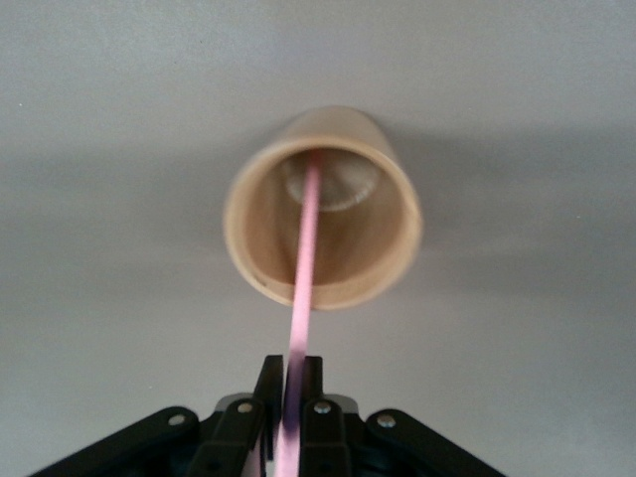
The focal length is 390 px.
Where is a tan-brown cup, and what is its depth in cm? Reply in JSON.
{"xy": [370, 221], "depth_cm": 24.9}
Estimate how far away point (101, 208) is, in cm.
30.5
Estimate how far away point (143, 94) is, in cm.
26.9
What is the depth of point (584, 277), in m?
0.297
